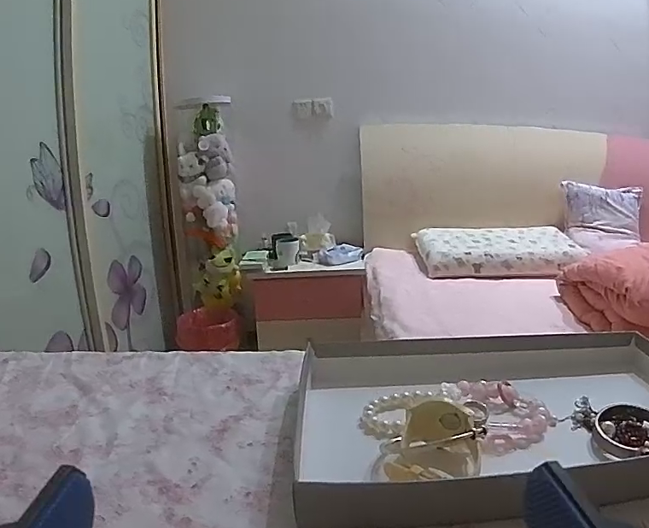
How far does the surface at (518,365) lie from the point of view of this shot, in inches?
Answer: 17.5 in
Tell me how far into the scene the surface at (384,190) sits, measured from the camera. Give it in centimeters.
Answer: 226.2 cm
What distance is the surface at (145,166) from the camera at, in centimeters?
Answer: 209.5 cm
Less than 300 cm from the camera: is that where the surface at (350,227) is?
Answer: Yes
